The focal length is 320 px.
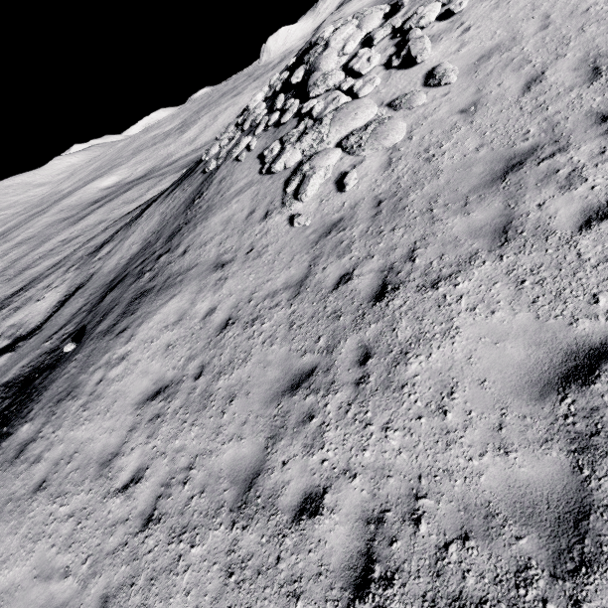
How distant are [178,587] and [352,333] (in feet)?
15.4

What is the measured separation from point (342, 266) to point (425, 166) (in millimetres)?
3174

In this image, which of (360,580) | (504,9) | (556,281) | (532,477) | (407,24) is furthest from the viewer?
(407,24)

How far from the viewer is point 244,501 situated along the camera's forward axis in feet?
16.3

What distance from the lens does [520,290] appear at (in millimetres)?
4601

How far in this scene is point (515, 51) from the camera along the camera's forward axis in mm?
7676

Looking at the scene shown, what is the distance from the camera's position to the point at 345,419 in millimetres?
4895

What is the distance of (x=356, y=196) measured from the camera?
8.38 m

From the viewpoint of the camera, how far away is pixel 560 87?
640 cm

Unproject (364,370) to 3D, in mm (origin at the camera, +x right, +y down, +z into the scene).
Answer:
(991, 1090, 5209)

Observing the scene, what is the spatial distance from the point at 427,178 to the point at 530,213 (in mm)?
2588

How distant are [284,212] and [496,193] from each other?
5866 mm

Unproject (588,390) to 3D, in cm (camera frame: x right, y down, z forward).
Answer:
(325, 99, 357)

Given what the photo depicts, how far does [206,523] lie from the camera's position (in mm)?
5081

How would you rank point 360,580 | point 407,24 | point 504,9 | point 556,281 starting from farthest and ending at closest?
point 407,24
point 504,9
point 556,281
point 360,580

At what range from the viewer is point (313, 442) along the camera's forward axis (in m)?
4.96

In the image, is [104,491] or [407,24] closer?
[104,491]

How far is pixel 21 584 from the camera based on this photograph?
6.16 meters

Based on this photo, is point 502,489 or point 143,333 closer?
point 502,489

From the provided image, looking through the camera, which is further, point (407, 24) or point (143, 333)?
point (407, 24)

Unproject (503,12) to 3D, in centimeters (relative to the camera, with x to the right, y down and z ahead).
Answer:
(542, -793, 864)

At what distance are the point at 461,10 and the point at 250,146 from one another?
28.5ft

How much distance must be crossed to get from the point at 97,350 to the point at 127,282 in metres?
4.58
